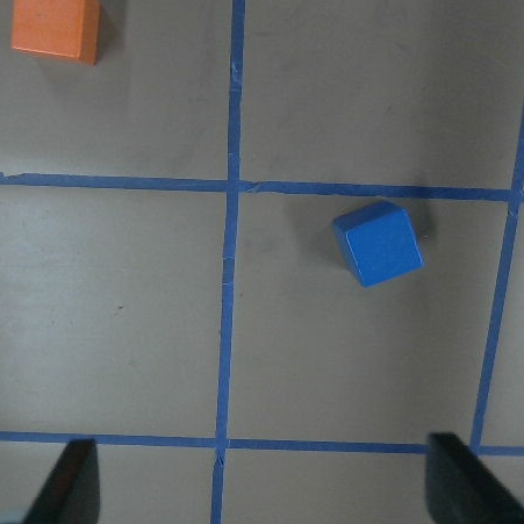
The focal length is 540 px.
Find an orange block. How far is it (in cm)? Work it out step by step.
Pixel: (55, 14)
Endpoints: (13, 14), (98, 26)
Apparent size = √((98 - 13)² + (26 - 14)²) = 86 px
True size ≈ 6.1 cm
Distance from the camera = focal length × true size / apparent size = 540 × 6.1 / 86 = 38.3 cm
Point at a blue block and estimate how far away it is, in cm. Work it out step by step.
Pixel: (374, 235)
Endpoints: (365, 206), (391, 277)
Apparent size = √((391 - 365)² + (277 - 206)²) = 76 px
True size ≈ 6.3 cm
Distance from the camera = focal length × true size / apparent size = 540 × 6.3 / 76 = 44.8 cm
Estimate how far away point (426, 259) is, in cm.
46.3
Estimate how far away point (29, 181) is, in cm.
44.8
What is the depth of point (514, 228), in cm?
45.7
